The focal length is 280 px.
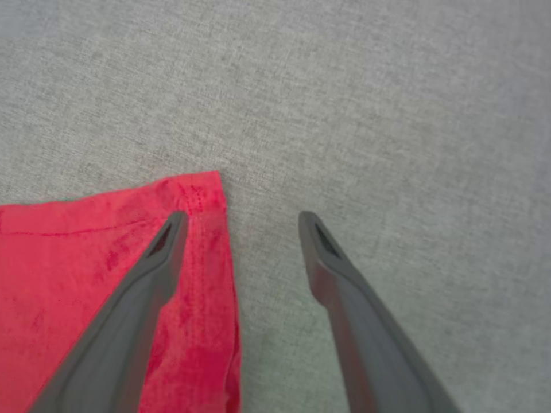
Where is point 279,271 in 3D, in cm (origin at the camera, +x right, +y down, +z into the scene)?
(0.2, 2.9, 12.7)

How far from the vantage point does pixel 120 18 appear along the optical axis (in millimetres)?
127

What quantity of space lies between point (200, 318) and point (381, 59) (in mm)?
147

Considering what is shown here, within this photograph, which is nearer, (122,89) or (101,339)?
(101,339)

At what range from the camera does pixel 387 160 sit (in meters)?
0.135

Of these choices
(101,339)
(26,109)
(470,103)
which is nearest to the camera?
(101,339)

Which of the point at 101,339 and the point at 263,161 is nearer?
the point at 101,339

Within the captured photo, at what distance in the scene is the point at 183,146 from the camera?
0.411 ft

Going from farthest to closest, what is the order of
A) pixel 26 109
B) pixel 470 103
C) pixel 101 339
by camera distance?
1. pixel 470 103
2. pixel 26 109
3. pixel 101 339

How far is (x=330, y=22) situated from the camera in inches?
5.44

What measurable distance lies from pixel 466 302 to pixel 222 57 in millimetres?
160

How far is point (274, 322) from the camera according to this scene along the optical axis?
0.126 m

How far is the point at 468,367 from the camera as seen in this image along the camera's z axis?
136mm

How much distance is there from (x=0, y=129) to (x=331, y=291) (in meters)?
0.165

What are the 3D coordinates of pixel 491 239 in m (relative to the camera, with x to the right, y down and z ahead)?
(0.099, 0.015, 0.139)

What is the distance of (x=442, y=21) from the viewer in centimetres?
14.5

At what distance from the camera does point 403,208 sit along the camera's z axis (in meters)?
0.135

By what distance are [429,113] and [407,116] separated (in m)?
0.011

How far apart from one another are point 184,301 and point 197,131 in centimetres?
7.7

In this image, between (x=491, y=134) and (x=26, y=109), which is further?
(x=491, y=134)

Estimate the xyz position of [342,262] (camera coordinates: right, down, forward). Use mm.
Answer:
(19, 16, 84)

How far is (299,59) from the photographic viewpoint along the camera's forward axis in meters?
0.134

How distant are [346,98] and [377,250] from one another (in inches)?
2.83
